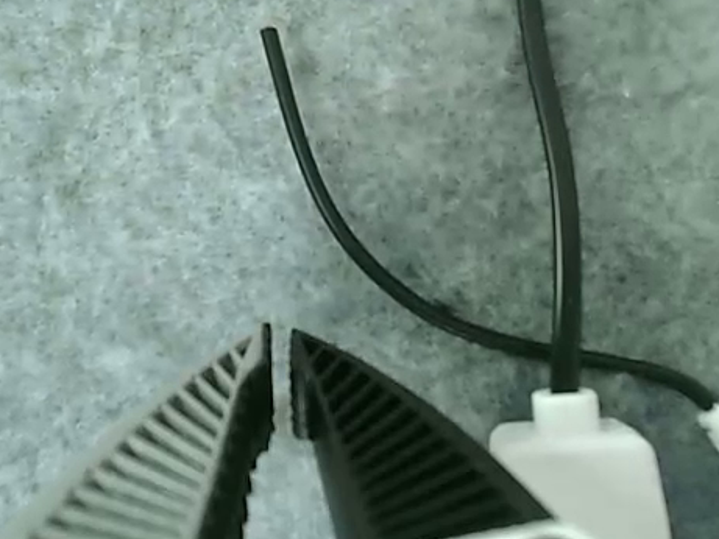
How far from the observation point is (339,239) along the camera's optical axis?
138 millimetres

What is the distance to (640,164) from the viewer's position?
0.14 m

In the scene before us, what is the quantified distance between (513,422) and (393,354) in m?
0.03

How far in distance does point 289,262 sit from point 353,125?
1.20 inches

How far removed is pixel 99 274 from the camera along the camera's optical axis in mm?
144

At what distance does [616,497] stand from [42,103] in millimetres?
132

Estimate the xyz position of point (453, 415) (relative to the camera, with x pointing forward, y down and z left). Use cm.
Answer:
(14.0, 2.8, -1.8)

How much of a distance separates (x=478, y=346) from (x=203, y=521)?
0.07 metres

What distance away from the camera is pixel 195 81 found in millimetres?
143

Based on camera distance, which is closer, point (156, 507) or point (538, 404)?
point (156, 507)

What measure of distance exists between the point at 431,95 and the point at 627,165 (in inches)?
1.58

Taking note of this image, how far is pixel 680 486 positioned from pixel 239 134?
108 millimetres

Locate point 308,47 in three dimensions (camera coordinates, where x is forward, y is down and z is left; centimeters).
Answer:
(14.1, -4.5, 1.0)

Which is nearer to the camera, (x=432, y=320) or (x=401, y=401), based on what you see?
(x=401, y=401)

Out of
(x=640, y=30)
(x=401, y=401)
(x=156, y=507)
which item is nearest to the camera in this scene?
(x=156, y=507)

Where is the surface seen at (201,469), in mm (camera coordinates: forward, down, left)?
(91, 25, 20)

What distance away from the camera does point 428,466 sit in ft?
0.31

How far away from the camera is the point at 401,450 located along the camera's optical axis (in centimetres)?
9.7

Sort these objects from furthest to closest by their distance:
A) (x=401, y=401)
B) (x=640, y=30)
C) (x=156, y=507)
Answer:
(x=640, y=30), (x=401, y=401), (x=156, y=507)

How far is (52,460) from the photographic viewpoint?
145 mm

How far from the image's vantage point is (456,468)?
0.09 metres

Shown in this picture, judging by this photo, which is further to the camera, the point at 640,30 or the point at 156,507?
the point at 640,30

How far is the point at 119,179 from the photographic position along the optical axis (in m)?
0.14
